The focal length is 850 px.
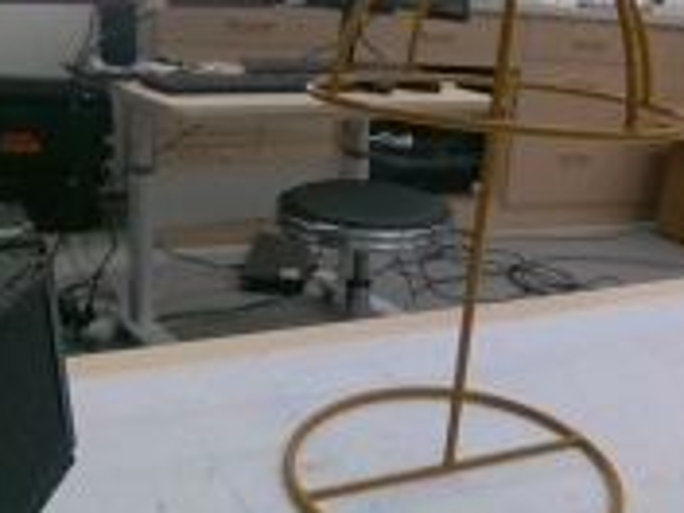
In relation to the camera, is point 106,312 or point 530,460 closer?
point 530,460

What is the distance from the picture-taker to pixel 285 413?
1.494 feet

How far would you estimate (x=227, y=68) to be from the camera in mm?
2054

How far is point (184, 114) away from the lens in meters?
1.485

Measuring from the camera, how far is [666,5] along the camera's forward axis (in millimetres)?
3667

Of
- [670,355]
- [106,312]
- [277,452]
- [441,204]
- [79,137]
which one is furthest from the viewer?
[79,137]

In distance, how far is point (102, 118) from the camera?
2754 millimetres

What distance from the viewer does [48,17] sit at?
3024mm

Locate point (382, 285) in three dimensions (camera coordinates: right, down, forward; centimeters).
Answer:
(13.2, 9.1, 264.7)

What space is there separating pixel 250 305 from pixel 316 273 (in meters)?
0.233

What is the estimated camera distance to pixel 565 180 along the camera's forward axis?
10.902ft

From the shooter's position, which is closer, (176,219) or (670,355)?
(670,355)

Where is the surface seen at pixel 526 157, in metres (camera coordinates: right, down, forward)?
(0.719, -0.385, 3.240)

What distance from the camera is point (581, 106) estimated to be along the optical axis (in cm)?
320.1

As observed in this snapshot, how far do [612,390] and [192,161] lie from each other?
7.757 ft

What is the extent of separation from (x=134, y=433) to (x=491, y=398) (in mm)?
194

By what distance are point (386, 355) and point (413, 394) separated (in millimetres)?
56

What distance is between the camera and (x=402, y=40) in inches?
115.41

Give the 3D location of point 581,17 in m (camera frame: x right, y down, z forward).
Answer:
(0.903, -0.900, 3.123)

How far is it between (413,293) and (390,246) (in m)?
1.190

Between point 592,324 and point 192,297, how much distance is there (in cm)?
191.3

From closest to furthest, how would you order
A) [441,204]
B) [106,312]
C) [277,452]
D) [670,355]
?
[277,452] < [670,355] < [441,204] < [106,312]
